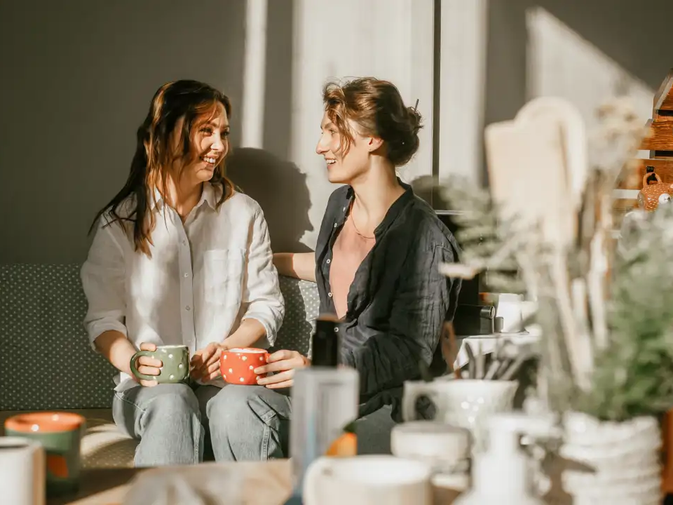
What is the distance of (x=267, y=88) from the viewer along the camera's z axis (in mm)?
2680

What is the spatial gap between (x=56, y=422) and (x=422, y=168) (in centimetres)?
182

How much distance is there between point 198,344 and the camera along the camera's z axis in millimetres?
2257

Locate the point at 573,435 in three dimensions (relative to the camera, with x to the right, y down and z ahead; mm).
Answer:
(258, 200, 888)

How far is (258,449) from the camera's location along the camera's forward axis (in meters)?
1.90

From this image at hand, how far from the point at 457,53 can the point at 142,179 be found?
1.19 meters

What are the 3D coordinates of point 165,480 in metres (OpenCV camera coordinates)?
(-0.23, 0.30, 1.09)

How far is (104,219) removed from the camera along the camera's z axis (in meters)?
2.20

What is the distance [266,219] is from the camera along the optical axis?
2698 mm

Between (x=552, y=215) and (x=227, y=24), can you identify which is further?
(x=227, y=24)

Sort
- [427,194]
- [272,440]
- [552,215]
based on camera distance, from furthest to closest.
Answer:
[427,194] → [272,440] → [552,215]

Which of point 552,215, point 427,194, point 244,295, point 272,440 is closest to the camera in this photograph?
point 552,215

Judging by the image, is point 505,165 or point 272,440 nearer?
point 505,165

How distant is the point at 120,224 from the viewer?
86.3 inches

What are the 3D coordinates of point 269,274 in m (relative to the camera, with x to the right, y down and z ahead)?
(-0.19, 0.06, 2.31)

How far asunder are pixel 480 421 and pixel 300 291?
144 centimetres

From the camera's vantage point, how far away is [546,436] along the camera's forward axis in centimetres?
91

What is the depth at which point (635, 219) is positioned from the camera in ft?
3.16

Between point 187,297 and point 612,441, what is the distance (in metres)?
1.54

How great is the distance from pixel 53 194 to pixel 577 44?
1887 millimetres

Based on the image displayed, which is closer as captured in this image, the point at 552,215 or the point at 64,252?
the point at 552,215

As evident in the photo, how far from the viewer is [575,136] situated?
0.88 meters

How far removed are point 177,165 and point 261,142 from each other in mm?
444
